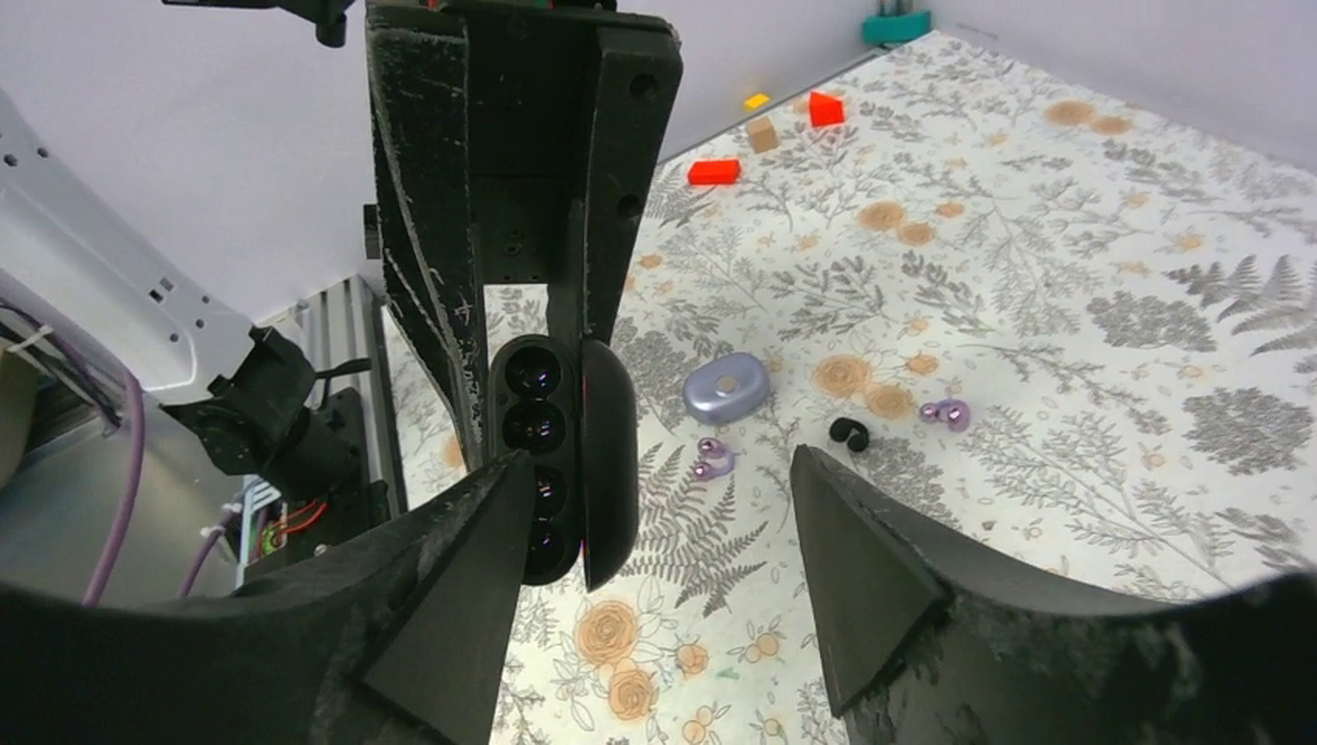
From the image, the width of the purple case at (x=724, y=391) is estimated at 44 mm.
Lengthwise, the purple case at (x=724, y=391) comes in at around 63 mm.
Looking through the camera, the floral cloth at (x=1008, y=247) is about 517 mm away.
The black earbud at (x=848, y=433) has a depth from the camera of 445 mm.
